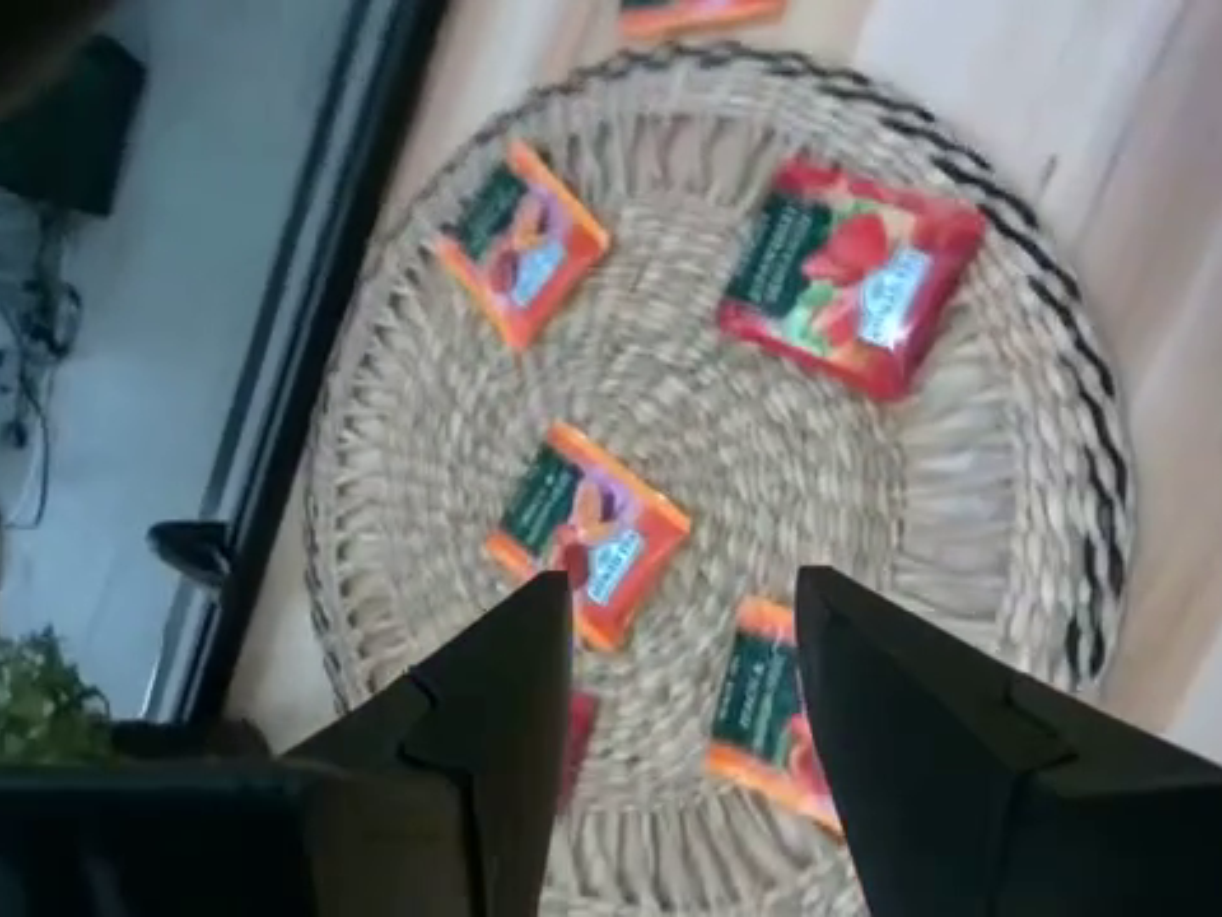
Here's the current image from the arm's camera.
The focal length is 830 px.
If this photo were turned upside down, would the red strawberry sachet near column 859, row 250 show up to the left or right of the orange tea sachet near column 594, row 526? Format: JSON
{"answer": "left"}
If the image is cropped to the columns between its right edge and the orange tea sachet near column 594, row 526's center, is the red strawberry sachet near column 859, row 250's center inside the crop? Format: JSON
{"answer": "yes"}
